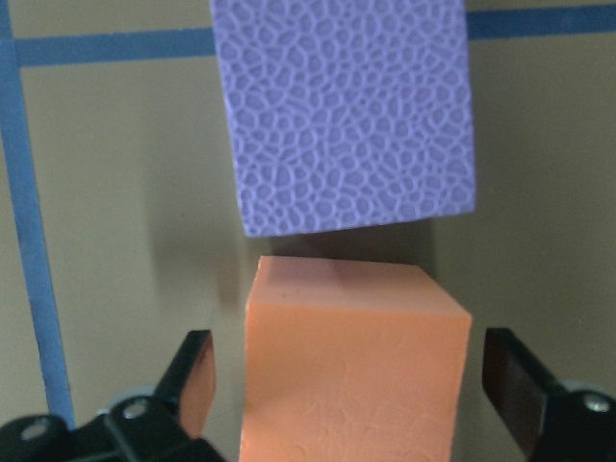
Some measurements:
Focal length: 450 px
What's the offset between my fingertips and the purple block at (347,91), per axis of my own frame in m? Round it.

Left 0.00m; up 0.08m; back 0.04m.

